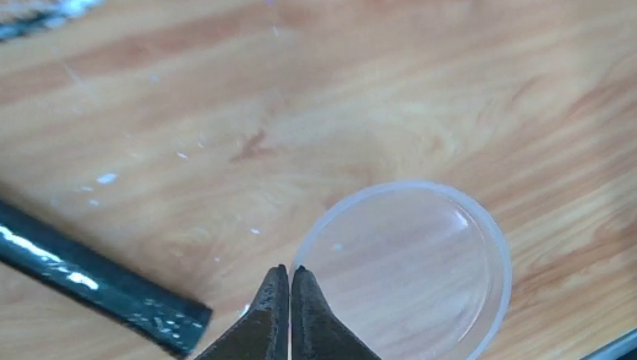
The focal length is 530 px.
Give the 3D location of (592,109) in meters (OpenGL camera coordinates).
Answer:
(0.179, 0.046, -0.357)

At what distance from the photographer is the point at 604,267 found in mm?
360

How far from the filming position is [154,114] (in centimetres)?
26.4

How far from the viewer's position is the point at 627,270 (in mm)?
367

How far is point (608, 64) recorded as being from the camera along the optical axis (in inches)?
14.22

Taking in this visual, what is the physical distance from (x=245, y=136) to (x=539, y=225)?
19.7 centimetres

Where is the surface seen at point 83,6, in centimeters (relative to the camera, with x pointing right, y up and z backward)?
(-11.0, 8.1, -24.8)

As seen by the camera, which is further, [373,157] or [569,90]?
[569,90]

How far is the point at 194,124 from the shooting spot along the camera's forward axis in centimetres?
27.1

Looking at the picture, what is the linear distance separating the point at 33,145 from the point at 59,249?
0.05 m

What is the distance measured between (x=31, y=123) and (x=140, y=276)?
0.09 metres

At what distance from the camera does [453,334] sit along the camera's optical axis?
0.16 meters

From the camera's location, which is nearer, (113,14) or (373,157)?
(113,14)

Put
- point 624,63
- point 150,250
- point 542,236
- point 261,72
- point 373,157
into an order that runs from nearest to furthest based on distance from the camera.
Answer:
point 150,250
point 261,72
point 373,157
point 542,236
point 624,63

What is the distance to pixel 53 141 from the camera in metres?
0.25

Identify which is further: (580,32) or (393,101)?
(580,32)

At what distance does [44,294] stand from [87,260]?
35 mm

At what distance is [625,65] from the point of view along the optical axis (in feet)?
1.20

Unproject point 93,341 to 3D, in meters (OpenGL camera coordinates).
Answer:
(-0.112, -0.080, -0.252)

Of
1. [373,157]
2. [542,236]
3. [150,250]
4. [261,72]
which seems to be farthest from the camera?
[542,236]

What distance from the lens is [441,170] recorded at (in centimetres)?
32.1

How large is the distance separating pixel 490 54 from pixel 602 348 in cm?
21.2

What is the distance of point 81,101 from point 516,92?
9.89 inches
